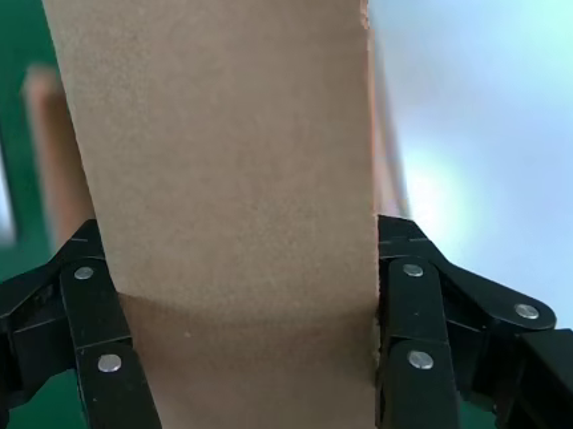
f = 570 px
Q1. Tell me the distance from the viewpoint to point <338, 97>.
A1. ~10.2 cm

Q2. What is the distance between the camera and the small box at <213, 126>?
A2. ~10.3 cm

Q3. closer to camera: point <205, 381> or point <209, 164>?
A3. point <209, 164>

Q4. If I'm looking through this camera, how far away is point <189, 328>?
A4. ~12.0 cm

